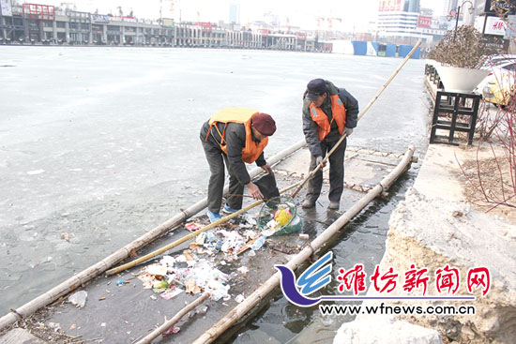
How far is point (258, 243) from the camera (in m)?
4.12
